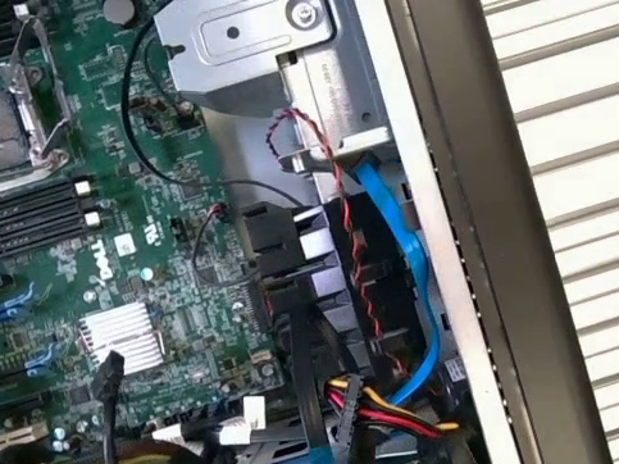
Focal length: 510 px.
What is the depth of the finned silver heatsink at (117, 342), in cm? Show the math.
Actual size ≈ 4.7 cm
Opposite edges: (88, 350), (155, 332)
Size in the image = sqrt((155 - 88)^2 + (350 - 332)^2) = 69 px
Distance = focal length * actual size / size in the image = 510 * 4.7 / 69 = 34.7 cm
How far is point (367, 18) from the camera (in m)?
0.187
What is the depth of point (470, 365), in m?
0.192
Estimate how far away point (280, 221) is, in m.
0.264
